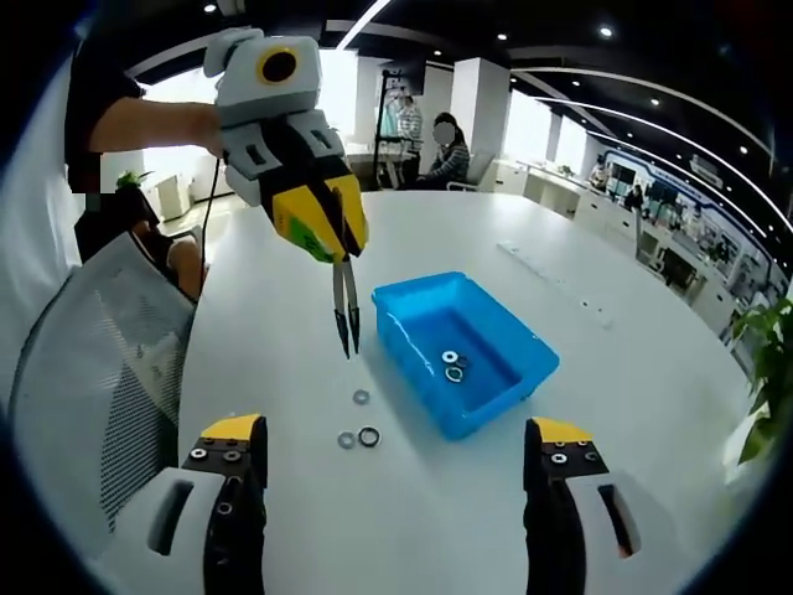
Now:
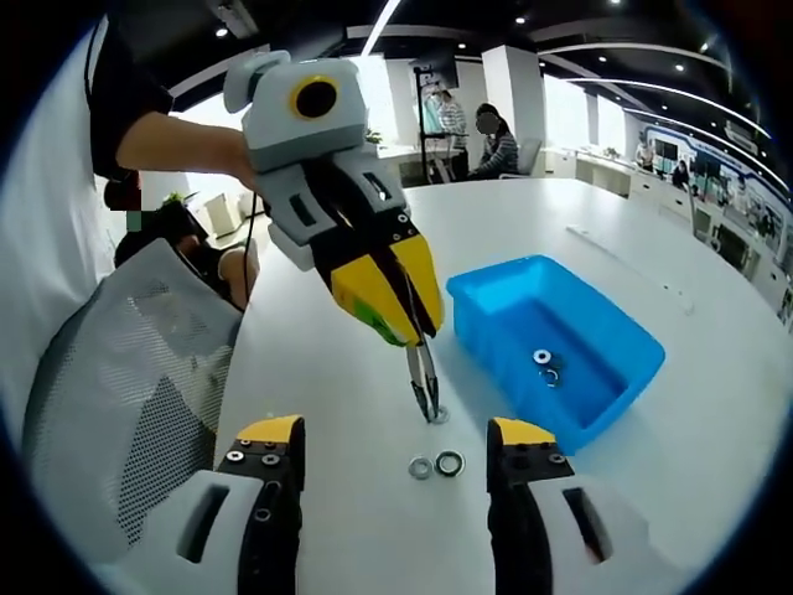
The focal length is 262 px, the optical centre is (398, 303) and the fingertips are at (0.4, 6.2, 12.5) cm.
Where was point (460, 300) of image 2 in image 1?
[382, 308]
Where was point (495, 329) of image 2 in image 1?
[410, 332]
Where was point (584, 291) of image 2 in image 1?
[491, 305]
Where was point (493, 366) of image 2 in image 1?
[405, 362]
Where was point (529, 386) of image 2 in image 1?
[435, 379]
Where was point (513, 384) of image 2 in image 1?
[421, 378]
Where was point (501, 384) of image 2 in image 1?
[410, 377]
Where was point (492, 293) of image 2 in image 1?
[412, 302]
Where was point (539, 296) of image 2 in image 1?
[454, 307]
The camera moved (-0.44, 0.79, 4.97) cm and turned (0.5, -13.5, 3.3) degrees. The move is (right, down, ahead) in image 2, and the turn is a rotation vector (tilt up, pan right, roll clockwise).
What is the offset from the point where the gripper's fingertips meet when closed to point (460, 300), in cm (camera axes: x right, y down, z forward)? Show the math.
Same point in image 1: (382, 308)
Lens distortion: too large to triangulate
Depth by eye: about 20.3 cm
Right of the camera = (x - centre x) * depth / focal length = (460 - 398) * 20.3 / 262 = 4.8 cm
Down from the camera = (y - centre y) * depth / focal length = (300 - 303) * 20.3 / 262 = -0.2 cm
Offset = (right, down, depth) - fingertips = (4.8, -0.2, 20.3) - (0.4, 6.2, 12.5) = (4.4, -6.4, 7.8) cm
Between the fingers? no
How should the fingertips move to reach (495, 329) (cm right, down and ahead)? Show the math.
Same point in image 1: (410, 332)
Lens distortion: too large to triangulate
Depth by eye: about 16.6 cm
Right of the camera: about 6.4 cm
Down from the camera: about 1.7 cm
Offset = (right, down, depth) - fingertips = (6.4, 1.7, 16.6) - (0.4, 6.2, 12.5) = (6.0, -4.5, 4.1) cm
Between the fingers? no
